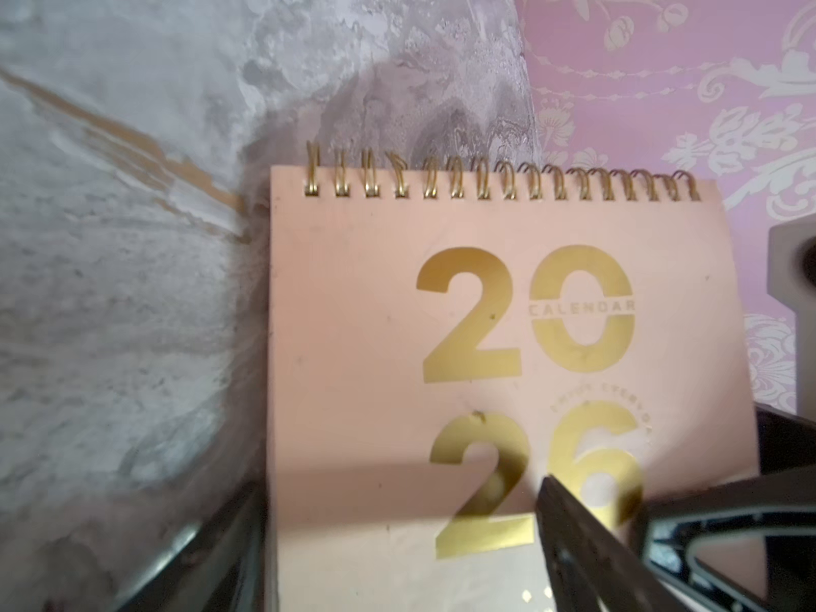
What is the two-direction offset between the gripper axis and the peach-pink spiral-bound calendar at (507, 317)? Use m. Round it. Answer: It's 0.03 metres to the right and 0.04 metres up.
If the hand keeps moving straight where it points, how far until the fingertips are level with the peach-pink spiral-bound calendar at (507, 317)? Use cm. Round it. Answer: Still 3 centimetres.
